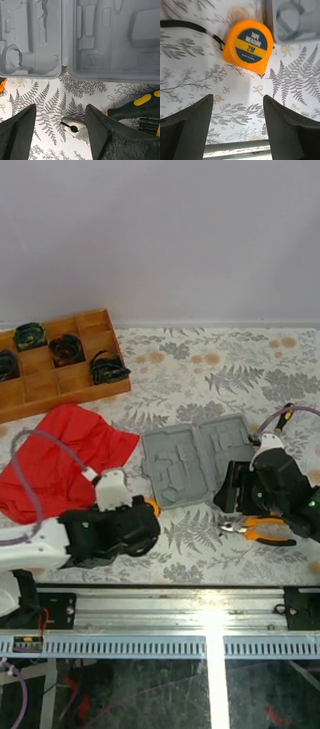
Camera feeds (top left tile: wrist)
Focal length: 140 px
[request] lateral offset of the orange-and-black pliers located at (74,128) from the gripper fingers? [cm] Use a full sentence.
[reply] To line the gripper up with the orange-and-black pliers located at (74,128), it needs to move 1.9 centimeters to the right.
